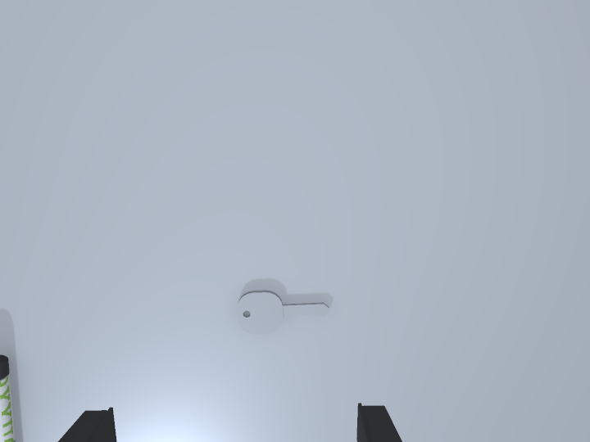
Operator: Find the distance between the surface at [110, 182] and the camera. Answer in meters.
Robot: ~0.230 meters
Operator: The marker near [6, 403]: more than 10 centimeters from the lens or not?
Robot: yes
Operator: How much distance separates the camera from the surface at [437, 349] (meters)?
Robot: ~0.258 meters
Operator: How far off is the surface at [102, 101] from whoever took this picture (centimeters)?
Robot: ~22.1 centimeters
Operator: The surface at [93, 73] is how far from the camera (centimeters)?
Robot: ~21.7 centimeters
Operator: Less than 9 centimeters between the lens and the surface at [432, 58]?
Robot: no
